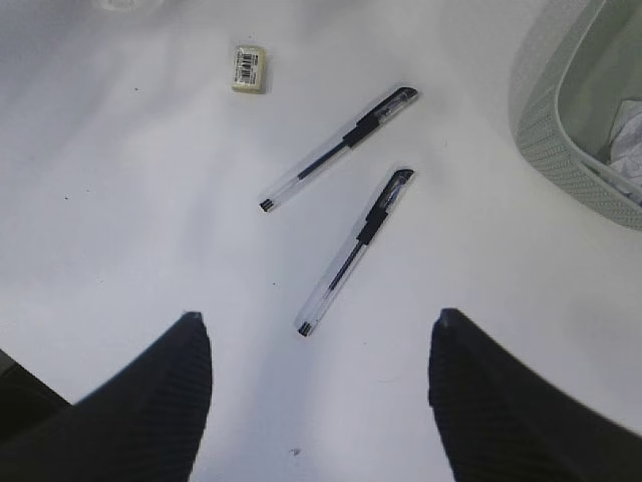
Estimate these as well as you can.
<question>Relative distance to fingertips: is the pen located at 333,280 or the small yellowish eraser closer?
1: the pen
2: the small yellowish eraser</question>
<answer>1: the pen</answer>
